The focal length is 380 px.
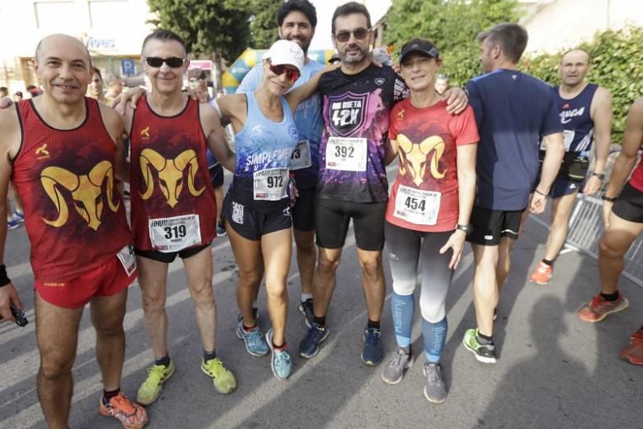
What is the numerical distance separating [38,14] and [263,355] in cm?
3849

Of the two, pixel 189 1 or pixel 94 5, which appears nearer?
pixel 189 1

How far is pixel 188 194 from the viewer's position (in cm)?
225

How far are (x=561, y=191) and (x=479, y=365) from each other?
91.1 inches

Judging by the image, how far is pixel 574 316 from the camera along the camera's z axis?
143 inches

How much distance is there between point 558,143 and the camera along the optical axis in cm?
286

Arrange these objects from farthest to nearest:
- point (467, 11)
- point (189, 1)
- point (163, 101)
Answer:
point (467, 11), point (189, 1), point (163, 101)

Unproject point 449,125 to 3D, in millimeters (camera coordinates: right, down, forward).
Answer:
(743, -528, 2287)

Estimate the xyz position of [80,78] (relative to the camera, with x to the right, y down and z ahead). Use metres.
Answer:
(-1.17, -0.65, 1.73)

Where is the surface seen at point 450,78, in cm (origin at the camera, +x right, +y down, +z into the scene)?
(470, -502, 1427)

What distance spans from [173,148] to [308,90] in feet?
3.47

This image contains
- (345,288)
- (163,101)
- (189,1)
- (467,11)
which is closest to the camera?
(163,101)

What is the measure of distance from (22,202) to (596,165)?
14.7 feet

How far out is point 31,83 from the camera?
29.7m

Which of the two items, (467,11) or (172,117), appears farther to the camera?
(467,11)

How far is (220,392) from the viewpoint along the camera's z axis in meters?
2.58

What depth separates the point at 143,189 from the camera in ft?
7.09

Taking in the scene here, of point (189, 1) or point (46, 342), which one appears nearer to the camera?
point (46, 342)

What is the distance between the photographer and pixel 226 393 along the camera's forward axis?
257 centimetres

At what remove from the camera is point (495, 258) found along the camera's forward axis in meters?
2.85

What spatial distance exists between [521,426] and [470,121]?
71.8 inches

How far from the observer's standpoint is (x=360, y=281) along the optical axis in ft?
13.8

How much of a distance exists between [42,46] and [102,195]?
0.74 meters
